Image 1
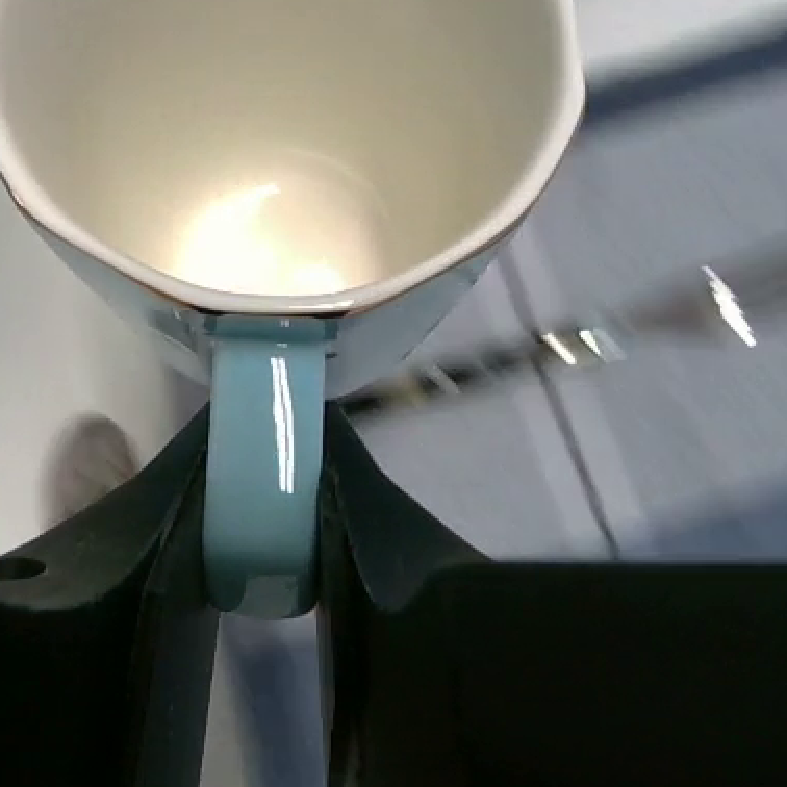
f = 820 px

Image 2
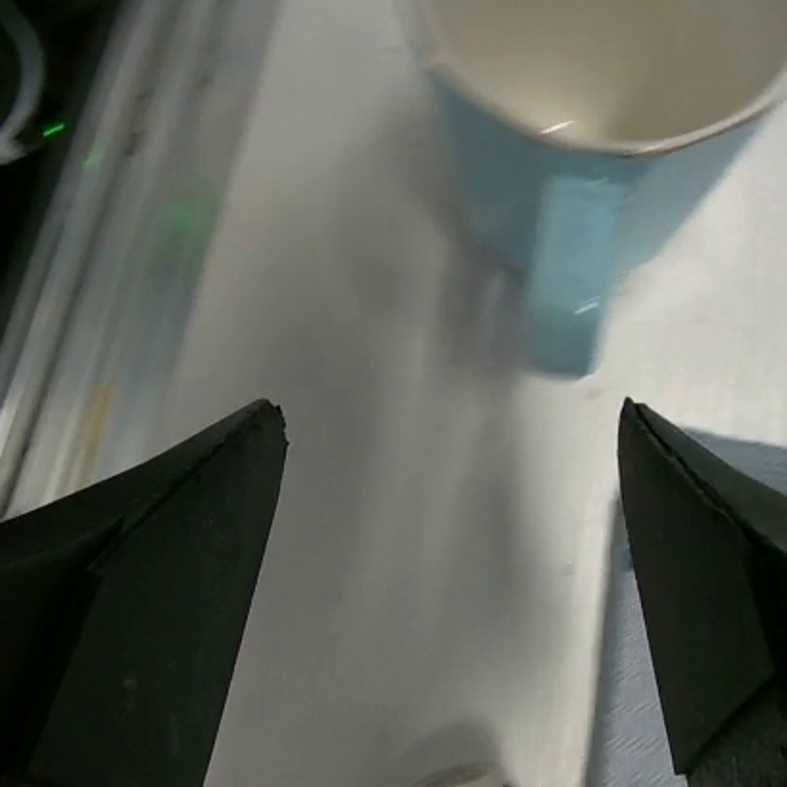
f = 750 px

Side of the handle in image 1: left.
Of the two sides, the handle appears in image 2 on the right.
